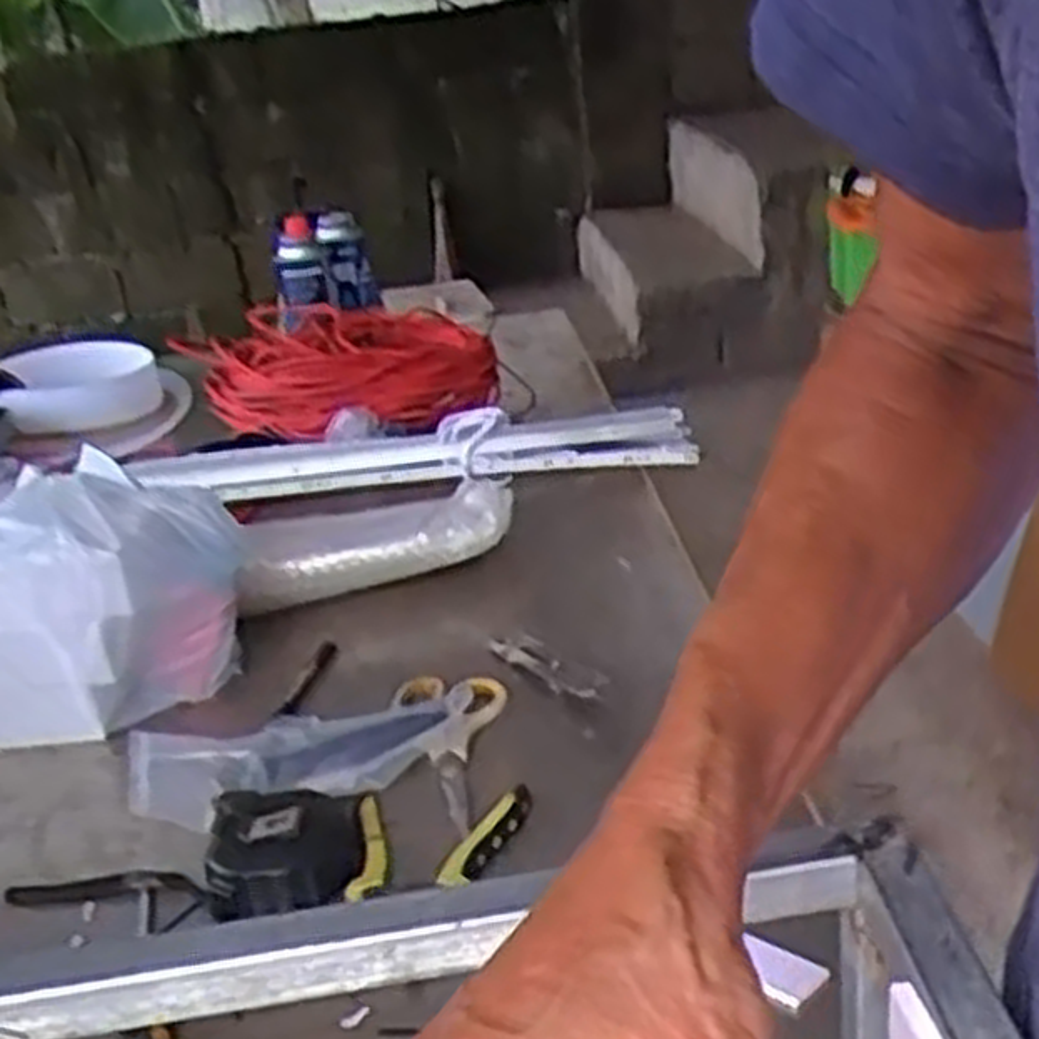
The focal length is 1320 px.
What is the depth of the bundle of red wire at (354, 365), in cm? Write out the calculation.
Edges: (170, 347), (495, 349)
Real size ≈ 34.0 cm
Size in pixels = sqrt((495 - 170)^2 + (349 - 347)^2) = 325 px
Depth = focal length * real size / size in pixels = 1320 * 34.0 / 325 = 138.1 cm
